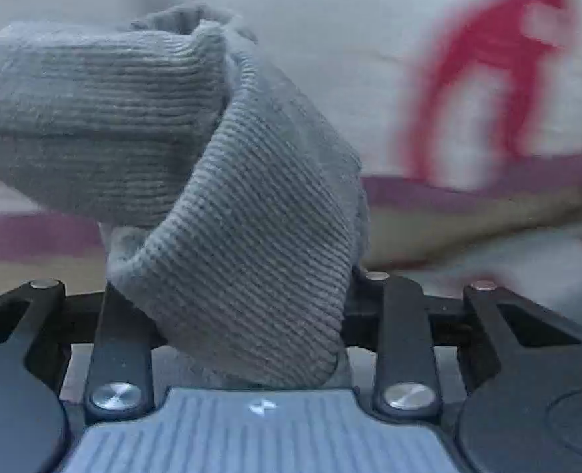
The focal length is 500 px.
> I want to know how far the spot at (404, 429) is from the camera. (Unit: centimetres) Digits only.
7.0
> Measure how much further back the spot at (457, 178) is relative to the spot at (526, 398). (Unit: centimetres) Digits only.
43.3
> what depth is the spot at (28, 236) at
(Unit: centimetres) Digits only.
40.7
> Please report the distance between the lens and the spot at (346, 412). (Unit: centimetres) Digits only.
7.3
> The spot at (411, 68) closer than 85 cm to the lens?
Yes.
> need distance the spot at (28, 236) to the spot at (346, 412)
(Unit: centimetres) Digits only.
41.2
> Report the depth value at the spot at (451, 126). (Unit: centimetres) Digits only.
46.3
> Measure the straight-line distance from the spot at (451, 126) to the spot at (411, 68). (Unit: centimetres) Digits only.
8.1
